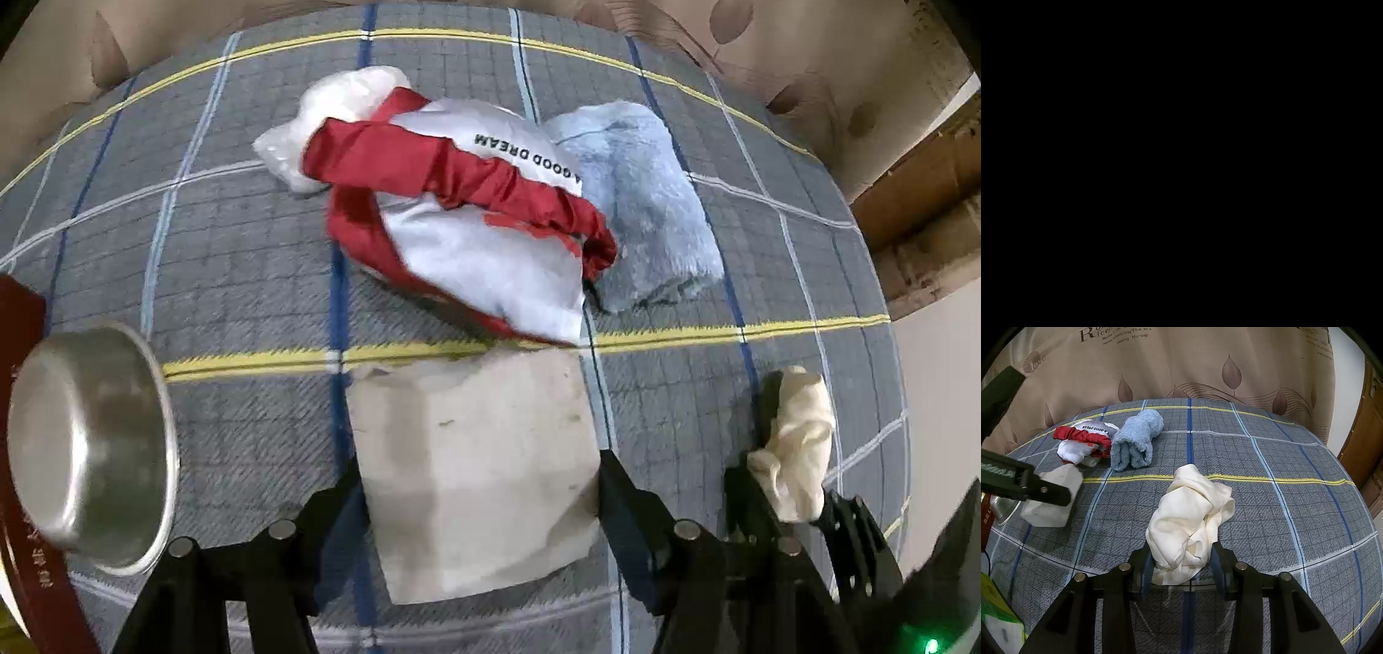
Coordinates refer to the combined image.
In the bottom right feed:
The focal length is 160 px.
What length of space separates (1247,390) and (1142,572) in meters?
0.43

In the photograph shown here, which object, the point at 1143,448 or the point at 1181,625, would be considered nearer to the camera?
the point at 1181,625

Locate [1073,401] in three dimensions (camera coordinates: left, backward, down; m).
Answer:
(0.306, -0.294, -0.272)

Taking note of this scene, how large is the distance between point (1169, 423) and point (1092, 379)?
266 millimetres

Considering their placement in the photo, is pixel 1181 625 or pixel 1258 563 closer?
pixel 1181 625

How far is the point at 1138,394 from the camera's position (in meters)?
0.31

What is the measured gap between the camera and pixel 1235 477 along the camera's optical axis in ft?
0.56

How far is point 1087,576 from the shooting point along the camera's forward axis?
0.06 meters

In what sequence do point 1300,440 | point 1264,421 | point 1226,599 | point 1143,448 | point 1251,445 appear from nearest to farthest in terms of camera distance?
1. point 1226,599
2. point 1143,448
3. point 1251,445
4. point 1300,440
5. point 1264,421

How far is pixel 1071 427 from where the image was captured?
0.547 ft

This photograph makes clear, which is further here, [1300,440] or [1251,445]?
[1300,440]

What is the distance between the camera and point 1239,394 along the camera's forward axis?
31.5 cm

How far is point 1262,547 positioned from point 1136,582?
0.10 metres

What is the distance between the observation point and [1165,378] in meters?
0.29

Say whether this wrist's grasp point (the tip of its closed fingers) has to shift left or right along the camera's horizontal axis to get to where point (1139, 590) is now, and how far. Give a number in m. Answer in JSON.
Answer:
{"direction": "left", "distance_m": 0.021}

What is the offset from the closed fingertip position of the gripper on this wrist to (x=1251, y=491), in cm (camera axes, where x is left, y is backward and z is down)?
(-7.6, -2.8, -4.4)

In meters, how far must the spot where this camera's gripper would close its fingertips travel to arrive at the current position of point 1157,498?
0.05

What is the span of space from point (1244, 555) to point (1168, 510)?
7.5cm

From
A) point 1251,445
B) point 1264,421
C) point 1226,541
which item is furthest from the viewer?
point 1264,421

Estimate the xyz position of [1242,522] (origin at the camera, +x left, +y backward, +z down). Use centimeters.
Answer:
(-5.6, -13.3, 2.2)

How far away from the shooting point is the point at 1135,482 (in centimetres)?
16.8

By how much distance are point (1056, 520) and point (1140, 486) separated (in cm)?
10.1

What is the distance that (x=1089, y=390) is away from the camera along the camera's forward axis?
284 mm

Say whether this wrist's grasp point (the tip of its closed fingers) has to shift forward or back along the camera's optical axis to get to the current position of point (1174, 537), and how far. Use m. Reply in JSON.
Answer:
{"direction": "back", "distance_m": 0.041}

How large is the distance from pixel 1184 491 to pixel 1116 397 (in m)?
0.38

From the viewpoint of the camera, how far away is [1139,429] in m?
0.17

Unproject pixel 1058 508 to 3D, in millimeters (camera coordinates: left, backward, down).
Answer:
(120, -117, 10)
